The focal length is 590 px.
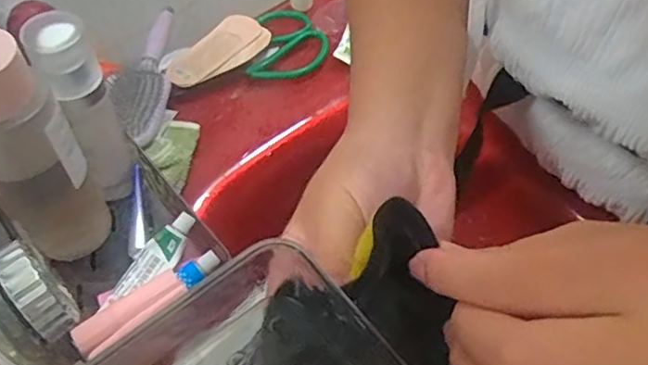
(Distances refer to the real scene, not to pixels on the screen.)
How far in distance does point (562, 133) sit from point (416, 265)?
27.0 centimetres

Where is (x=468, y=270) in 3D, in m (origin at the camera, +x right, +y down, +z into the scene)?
(0.050, 0.030, 0.206)

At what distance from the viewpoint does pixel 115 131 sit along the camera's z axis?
373 millimetres

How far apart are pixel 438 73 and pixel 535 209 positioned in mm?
419

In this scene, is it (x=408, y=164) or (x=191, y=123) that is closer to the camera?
(x=408, y=164)

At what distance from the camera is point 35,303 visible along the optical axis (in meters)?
0.262

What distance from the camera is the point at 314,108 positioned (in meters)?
0.680

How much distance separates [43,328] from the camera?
26.7 centimetres

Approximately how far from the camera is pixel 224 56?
0.674 meters

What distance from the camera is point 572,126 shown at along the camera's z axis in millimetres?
434

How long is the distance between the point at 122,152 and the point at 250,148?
10.62 inches

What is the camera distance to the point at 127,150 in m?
0.394

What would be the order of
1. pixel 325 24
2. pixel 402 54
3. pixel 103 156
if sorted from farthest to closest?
pixel 325 24 > pixel 103 156 > pixel 402 54

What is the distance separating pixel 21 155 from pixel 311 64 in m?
0.432

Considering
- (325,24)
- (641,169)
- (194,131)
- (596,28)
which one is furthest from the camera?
(325,24)

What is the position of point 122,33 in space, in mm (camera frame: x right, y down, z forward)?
(-385, -285, 1107)

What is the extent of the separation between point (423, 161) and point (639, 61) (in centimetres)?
10.9

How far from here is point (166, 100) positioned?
2.092 feet

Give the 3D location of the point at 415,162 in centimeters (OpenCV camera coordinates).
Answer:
(4.4, -1.0, 28.4)

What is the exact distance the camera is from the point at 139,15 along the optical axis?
1.123 metres

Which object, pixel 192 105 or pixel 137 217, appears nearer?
pixel 137 217

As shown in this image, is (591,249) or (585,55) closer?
(591,249)

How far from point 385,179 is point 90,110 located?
185 mm
